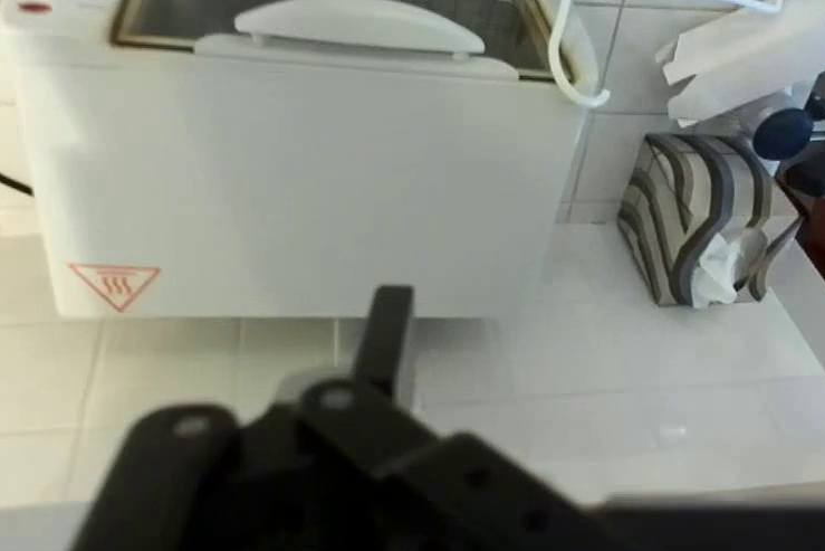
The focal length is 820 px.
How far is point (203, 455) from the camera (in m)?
0.102
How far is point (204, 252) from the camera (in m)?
0.557
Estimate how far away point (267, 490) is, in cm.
11.1
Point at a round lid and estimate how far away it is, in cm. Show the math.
Pixel: (786, 130)
Edge pixels: (754, 134), (812, 134)
Size in pixels = 812 - 754 = 58 px
Actual size ≈ 5.5 cm
Distance = focal length · actual size / size in pixels = 820 · 5.5 / 58 = 77.8 cm
